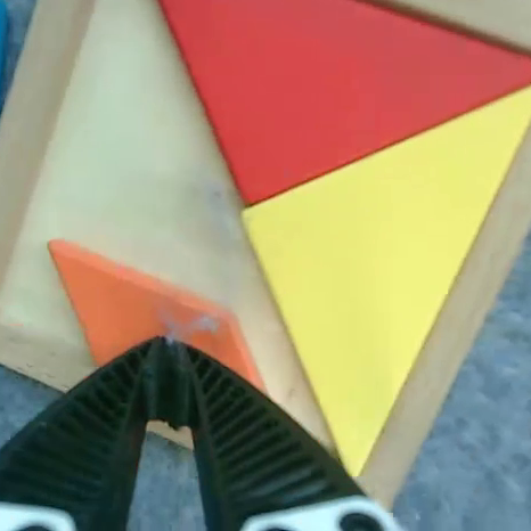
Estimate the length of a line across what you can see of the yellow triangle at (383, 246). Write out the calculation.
Physical size ≈ 4.1 cm
Opposite edges: (278, 196), (452, 280)
Size in pixels = √((452 − 278)² + (280 − 196)²) = 193 px
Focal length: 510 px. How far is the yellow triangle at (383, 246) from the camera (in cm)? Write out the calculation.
Depth = focal length × physical size / size in pixels = 510 × 4.1 / 193 = 10.8 cm
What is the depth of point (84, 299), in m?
0.12
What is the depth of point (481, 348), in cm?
11.9
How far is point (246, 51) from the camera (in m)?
0.11
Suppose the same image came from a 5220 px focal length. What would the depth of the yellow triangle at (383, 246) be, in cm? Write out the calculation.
Depth = focal length × physical size / size in pixels = 5220 × 4.1 / 193 = 110.9 cm
